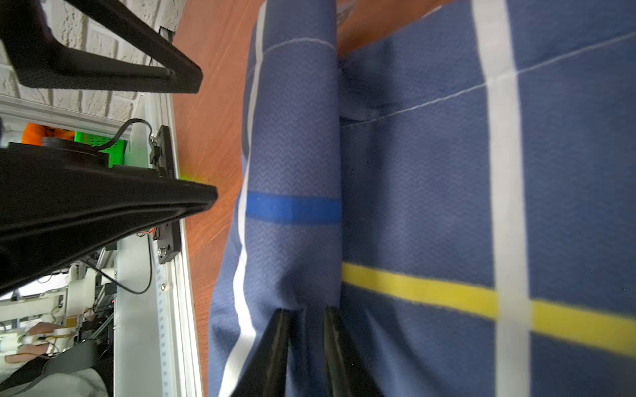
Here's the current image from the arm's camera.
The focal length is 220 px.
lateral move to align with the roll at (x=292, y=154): Left: 0.008 m
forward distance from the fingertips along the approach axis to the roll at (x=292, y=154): 0.023 m
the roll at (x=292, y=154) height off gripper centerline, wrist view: Up: 0.062 m
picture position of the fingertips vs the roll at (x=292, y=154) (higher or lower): Lower
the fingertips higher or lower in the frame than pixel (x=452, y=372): Higher
